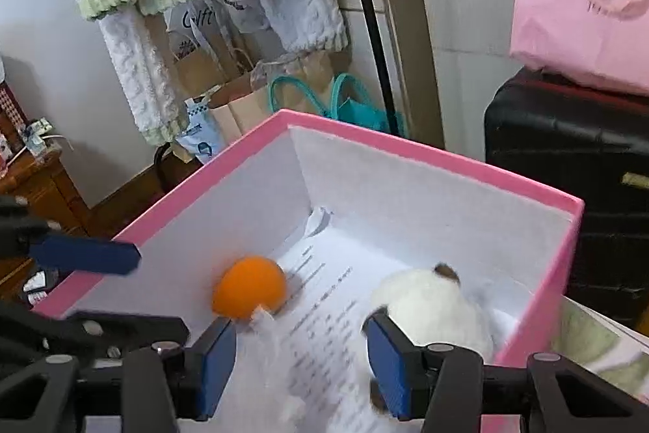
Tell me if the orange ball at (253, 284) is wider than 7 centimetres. no
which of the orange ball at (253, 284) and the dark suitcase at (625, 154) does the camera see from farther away the dark suitcase
